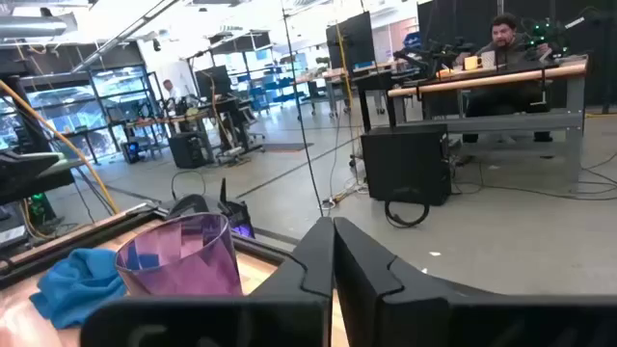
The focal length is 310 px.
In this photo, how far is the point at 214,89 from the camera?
4.39 meters

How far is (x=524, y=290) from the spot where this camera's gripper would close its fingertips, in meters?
1.80

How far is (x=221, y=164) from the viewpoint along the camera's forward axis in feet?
14.85

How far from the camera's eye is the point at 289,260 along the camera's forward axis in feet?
0.24

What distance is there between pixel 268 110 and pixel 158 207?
5125 millimetres

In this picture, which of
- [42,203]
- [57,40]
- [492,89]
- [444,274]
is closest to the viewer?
[444,274]

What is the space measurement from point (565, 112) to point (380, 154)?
127.0 centimetres

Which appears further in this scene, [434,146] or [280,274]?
[434,146]

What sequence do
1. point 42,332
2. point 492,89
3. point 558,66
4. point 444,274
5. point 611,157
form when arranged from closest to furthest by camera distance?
point 42,332, point 444,274, point 558,66, point 492,89, point 611,157

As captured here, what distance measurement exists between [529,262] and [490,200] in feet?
2.54

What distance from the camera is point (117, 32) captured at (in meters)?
4.91

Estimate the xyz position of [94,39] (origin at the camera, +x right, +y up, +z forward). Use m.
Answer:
(-3.329, 2.129, 4.856)

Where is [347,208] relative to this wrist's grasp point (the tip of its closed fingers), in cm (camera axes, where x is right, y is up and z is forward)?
(32.4, -26.3, 248.8)

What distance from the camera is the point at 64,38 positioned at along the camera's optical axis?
186.62 inches

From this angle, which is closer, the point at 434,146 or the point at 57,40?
the point at 434,146

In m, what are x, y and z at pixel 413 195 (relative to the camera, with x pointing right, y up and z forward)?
(0.848, -0.164, 2.501)

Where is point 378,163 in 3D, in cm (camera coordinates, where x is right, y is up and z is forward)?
(58.8, 9.4, 258.4)

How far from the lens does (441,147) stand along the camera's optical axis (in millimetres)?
2334

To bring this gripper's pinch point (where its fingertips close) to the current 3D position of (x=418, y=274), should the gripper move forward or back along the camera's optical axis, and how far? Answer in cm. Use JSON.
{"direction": "back", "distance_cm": 4.2}

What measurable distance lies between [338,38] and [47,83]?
4.81 meters

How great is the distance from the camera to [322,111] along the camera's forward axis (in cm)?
559.8

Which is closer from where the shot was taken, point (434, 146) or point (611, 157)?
point (434, 146)

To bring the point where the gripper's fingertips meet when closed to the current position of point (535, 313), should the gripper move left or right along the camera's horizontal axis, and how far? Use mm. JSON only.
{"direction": "right", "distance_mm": 16}

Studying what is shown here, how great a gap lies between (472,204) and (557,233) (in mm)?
556

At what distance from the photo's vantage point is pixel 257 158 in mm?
4535

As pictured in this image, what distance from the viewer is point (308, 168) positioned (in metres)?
3.74

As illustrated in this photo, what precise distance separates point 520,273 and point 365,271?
6.341ft
